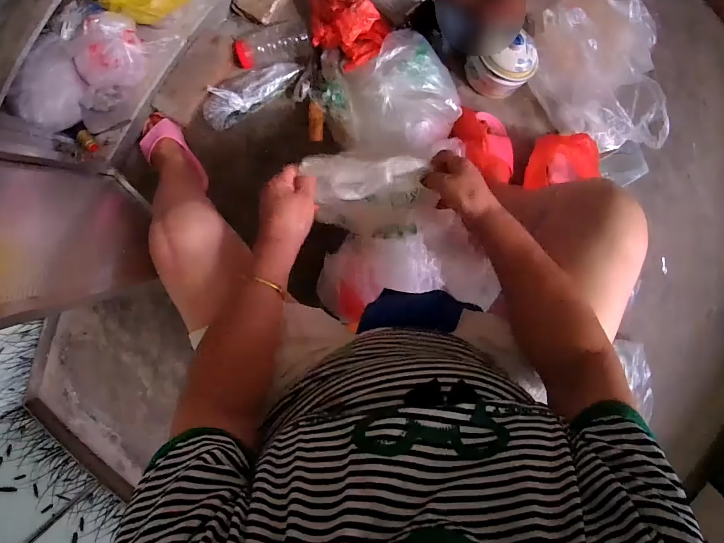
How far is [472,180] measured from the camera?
0.451 m

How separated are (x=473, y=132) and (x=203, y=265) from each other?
58.0cm

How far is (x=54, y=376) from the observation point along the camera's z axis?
880 millimetres

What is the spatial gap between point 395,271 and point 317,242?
0.533 feet

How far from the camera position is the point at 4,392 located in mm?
674

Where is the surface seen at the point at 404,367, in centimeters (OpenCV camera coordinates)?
(4.2, 9.2, 37.4)

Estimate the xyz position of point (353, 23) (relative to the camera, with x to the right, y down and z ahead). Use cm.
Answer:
(0.1, -50.4, 68.8)

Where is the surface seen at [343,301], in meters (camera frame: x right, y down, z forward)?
(-0.035, 0.057, 0.741)

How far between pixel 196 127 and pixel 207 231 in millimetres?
493

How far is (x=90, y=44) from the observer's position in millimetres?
551

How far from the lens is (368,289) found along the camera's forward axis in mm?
740

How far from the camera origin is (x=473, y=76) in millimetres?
763

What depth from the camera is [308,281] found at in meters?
0.800

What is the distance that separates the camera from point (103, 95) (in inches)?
26.44

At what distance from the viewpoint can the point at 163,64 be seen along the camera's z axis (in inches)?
27.28
